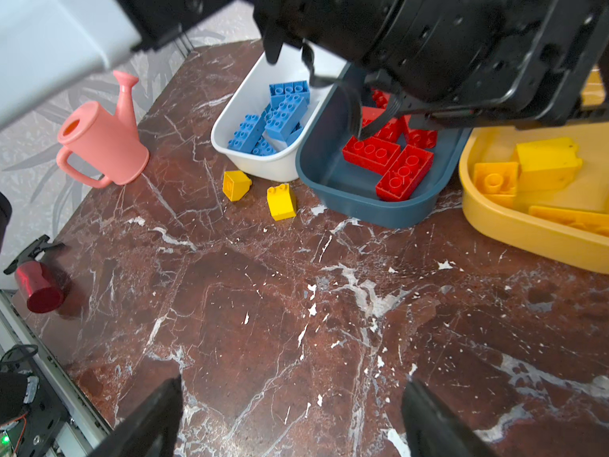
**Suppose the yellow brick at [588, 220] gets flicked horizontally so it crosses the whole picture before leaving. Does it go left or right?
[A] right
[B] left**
B

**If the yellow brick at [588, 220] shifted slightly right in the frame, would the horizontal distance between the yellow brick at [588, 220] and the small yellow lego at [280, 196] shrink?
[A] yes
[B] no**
B

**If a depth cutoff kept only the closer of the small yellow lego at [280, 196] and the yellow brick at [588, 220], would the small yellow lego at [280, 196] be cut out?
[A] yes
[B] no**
A

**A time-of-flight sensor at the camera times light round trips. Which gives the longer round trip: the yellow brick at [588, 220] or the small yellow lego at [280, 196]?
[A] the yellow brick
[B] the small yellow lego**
B

